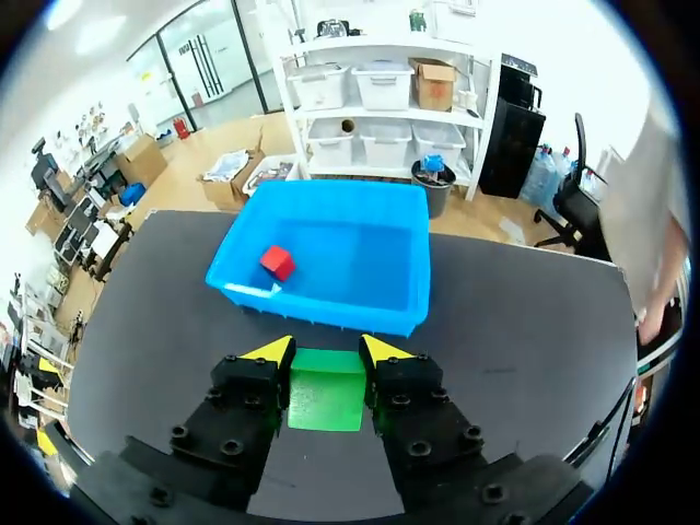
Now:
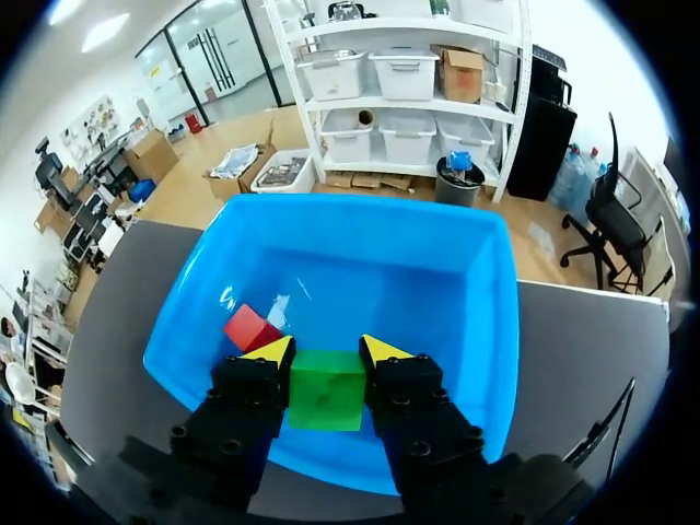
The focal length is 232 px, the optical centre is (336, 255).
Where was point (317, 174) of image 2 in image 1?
[303, 177]
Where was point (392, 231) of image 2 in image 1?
[363, 203]
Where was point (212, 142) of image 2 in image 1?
[200, 148]
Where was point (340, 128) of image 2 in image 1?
[325, 135]
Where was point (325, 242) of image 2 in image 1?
[323, 213]
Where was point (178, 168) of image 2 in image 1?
[168, 173]
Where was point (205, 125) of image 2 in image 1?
[192, 130]
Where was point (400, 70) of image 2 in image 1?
[379, 84]
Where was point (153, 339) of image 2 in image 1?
[214, 269]
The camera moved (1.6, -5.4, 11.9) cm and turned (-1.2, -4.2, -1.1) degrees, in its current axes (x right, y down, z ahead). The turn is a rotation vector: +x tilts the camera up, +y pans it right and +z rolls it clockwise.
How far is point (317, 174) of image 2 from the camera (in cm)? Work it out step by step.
In image 1: (303, 177)
Lens distortion: small
With the camera's turn undone = (303, 177) rotated by (1.2, 4.2, 1.1) degrees = (322, 172)
Shift in x = 322 − 317 = 5 px, too small to triangulate
Depth ≈ 145.9 cm
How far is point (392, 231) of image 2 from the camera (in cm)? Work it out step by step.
In image 1: (363, 203)
Lens distortion: small
With the camera's turn undone = (363, 203) rotated by (1.2, 4.2, 1.1) degrees = (382, 198)
Shift in y = 198 − 231 = -33 px
Pixels from centre = 198 − 255 = -57 px
Depth = (focal length × move down − pixels from centre × move ahead) / shift = (232 × (-5.4) − (-57) × 11.9) / (-33) = (-1252.8 − (-678.3)) / (-33) = -574.5 / (-33) = 17.4 cm
